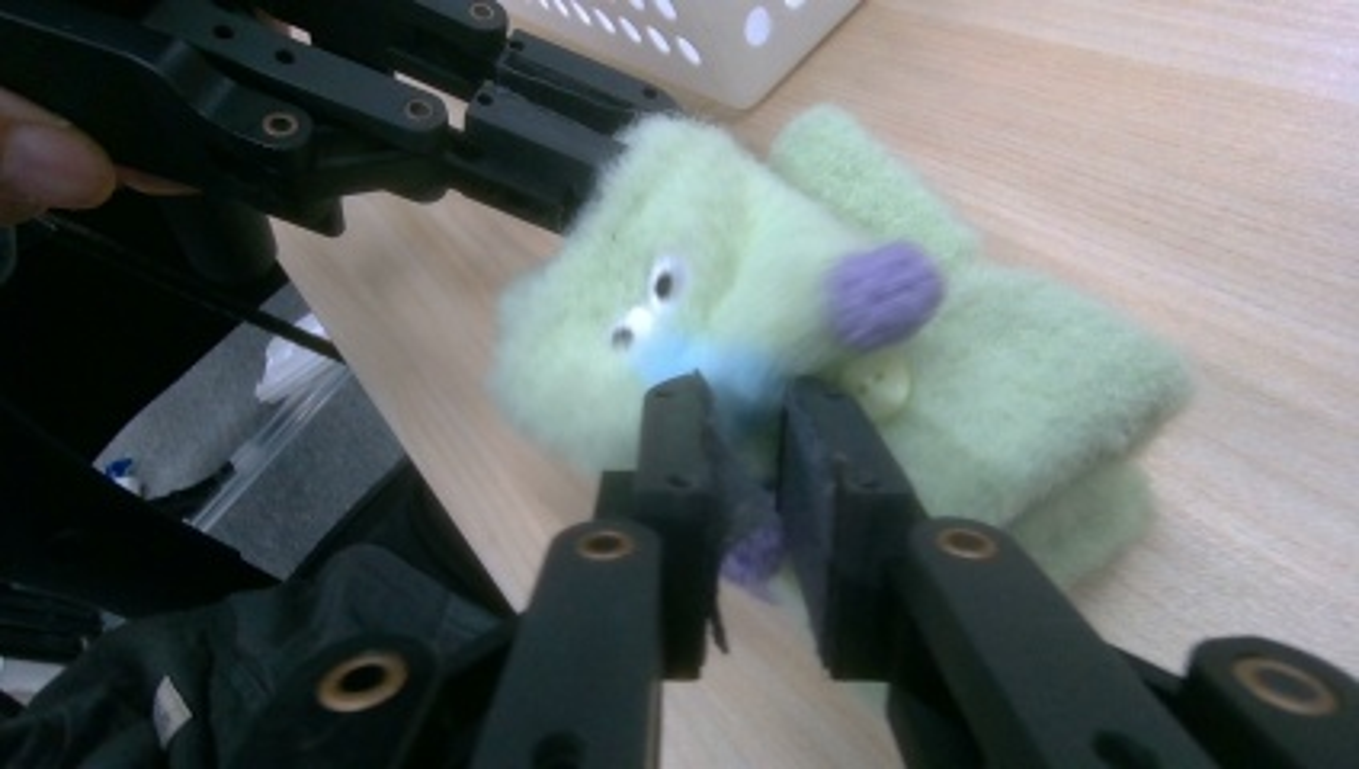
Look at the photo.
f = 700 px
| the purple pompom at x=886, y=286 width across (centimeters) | 1.4 |
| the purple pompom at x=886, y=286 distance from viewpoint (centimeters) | 8.6 |
